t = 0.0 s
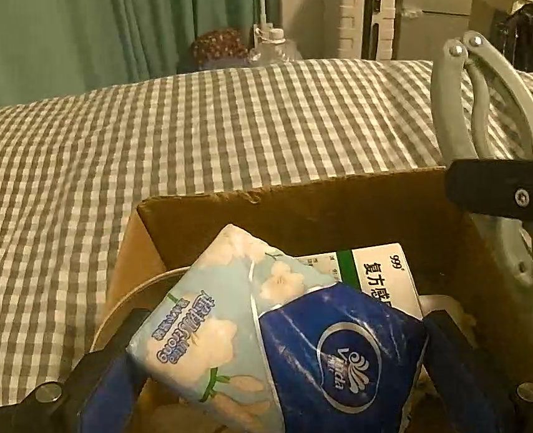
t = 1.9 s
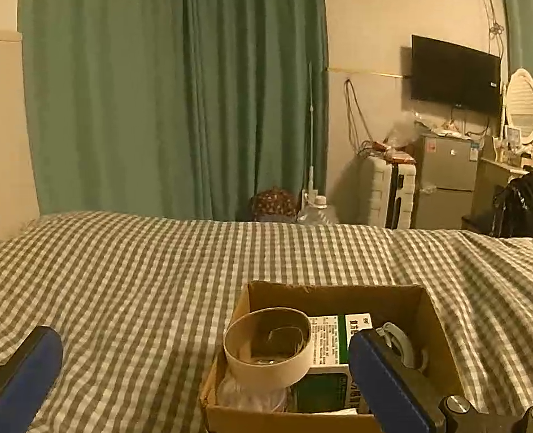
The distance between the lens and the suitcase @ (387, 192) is 1.93 m.
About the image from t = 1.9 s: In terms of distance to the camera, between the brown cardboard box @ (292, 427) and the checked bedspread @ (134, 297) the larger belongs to the checked bedspread.
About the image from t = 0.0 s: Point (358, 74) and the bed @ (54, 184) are 0.38 m apart.
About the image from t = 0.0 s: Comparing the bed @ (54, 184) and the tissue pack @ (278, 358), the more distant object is the bed.
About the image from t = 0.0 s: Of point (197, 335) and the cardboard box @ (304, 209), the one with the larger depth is the cardboard box @ (304, 209).
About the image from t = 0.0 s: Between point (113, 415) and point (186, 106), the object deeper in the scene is point (186, 106).
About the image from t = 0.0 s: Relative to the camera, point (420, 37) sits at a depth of 1.79 m.
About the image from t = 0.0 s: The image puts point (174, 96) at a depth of 0.45 m.
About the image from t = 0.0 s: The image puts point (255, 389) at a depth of 0.09 m.
